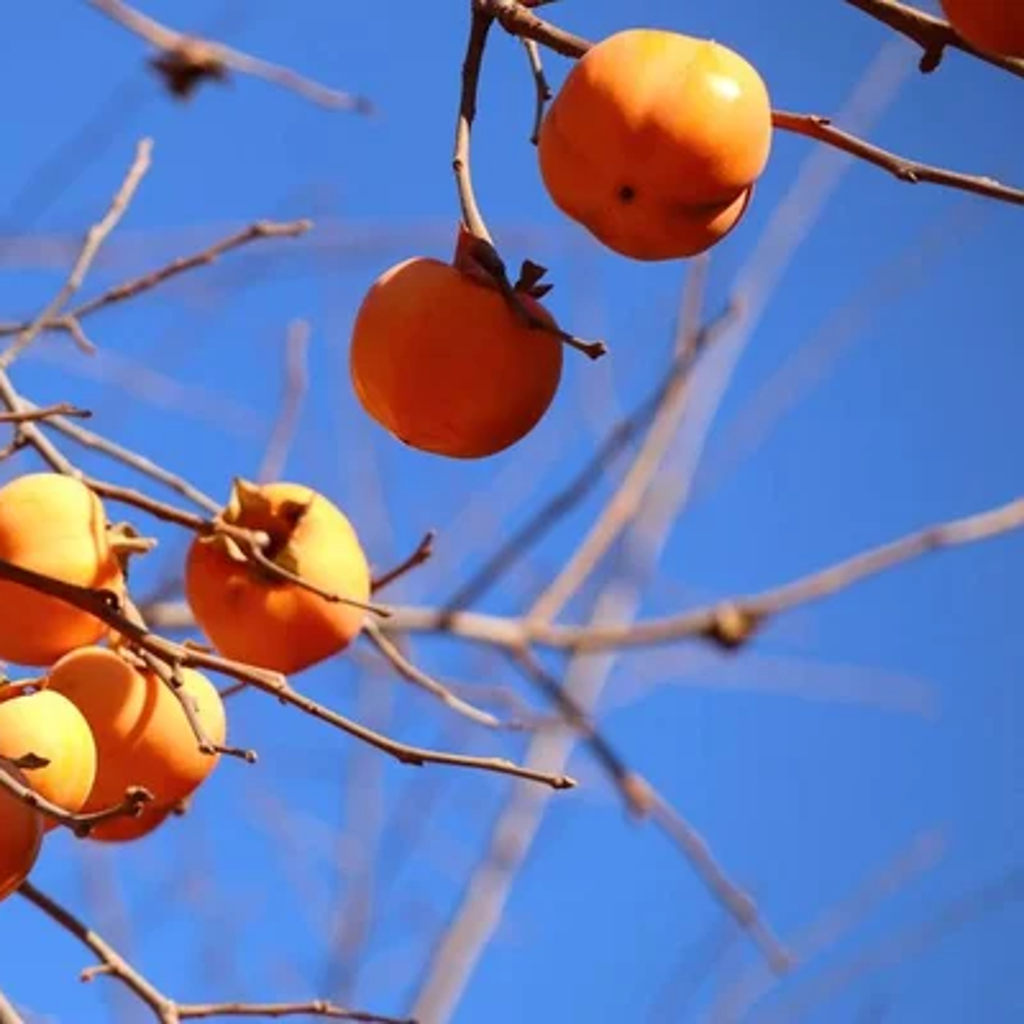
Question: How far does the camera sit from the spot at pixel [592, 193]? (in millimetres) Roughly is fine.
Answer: about 881 mm

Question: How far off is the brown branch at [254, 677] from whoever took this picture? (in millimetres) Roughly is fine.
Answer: about 886 mm

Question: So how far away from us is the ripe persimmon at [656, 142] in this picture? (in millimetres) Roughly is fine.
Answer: about 861 mm

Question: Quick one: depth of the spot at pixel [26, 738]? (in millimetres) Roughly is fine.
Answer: about 856 mm

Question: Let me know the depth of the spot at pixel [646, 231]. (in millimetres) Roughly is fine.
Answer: about 882 mm

